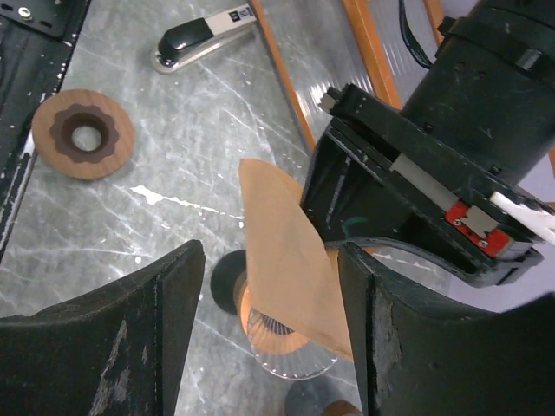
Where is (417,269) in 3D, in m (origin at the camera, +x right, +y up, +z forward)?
(0.252, -0.120, 0.642)

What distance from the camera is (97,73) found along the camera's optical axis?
0.407 metres

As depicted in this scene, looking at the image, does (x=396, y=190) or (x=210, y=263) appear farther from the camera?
(x=210, y=263)

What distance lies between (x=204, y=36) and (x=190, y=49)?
2.4cm

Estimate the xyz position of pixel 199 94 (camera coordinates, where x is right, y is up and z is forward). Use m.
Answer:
(-0.115, 0.151, 0.461)

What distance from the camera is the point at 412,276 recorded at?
637 mm

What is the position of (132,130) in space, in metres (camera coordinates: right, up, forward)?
(-0.179, 0.089, 0.400)

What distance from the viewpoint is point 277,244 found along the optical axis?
20.8 cm

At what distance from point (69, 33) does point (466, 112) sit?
44.7 centimetres

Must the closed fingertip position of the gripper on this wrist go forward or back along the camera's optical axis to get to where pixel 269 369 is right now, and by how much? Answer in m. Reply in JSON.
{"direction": "forward", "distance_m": 0.142}

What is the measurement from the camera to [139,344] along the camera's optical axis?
0.084 meters

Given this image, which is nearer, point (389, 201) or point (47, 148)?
point (389, 201)

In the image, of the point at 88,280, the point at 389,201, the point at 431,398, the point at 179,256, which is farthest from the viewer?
the point at 88,280

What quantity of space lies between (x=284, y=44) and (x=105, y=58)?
0.836 ft

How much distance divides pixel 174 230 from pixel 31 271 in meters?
0.160

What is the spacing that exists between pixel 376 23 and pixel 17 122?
0.422 meters

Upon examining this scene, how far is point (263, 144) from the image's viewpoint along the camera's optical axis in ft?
1.651

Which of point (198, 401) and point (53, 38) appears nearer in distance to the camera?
point (53, 38)

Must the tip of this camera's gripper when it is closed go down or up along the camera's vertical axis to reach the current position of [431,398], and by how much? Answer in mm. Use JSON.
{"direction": "down", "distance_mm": 20}

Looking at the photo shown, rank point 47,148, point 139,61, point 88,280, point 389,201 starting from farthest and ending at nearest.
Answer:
point 139,61
point 88,280
point 47,148
point 389,201

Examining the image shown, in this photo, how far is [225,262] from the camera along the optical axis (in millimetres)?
461

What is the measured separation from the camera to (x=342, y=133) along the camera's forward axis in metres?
0.163

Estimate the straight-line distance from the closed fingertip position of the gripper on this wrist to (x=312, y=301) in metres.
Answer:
0.061

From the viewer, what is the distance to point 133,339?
0.081 metres

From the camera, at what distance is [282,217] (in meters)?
0.209

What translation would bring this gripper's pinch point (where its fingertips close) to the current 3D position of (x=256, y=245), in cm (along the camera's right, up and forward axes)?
(-1.4, -0.9, 6.7)

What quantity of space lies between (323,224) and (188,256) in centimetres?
8.7
